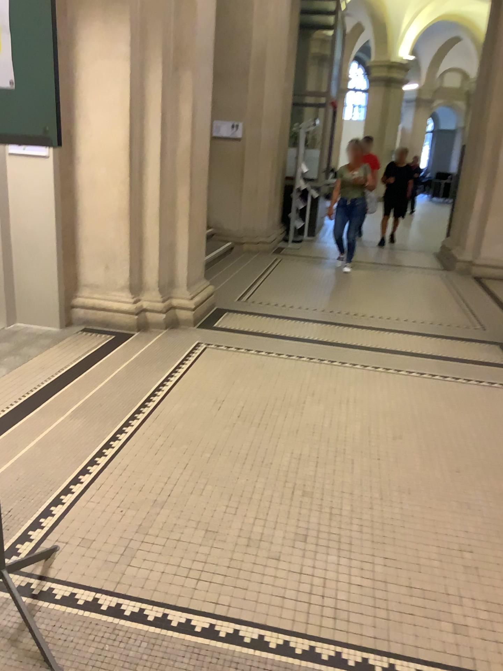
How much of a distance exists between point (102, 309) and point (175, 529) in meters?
2.64

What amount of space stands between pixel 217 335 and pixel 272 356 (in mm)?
586

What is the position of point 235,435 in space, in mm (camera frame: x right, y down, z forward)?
(-79, 571, 2975)

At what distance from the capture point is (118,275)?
177 inches

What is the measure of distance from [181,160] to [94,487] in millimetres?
2898

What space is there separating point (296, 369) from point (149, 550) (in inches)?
81.7

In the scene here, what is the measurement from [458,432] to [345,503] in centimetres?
107

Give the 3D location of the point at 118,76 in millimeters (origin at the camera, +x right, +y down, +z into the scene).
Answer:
(-967, -1838, 4062)

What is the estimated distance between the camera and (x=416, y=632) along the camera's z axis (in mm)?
1824

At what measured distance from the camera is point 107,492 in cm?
238

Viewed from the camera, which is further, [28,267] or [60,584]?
[28,267]

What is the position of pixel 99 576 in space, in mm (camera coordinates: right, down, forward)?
(-525, 864, 1938)

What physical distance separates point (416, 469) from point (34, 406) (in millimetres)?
2090

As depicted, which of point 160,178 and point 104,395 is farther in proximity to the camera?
point 160,178

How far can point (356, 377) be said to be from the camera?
389cm

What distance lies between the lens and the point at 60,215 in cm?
425

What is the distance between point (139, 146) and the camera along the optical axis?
13.9 ft

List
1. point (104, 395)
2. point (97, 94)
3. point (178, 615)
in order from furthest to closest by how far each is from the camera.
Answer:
1. point (97, 94)
2. point (104, 395)
3. point (178, 615)

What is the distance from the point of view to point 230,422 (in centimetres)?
311

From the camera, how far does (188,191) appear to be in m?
4.56

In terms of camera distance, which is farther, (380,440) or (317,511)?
(380,440)

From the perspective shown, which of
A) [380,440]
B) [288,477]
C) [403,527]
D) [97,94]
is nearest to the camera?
[403,527]

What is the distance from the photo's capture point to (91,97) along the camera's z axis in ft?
13.3
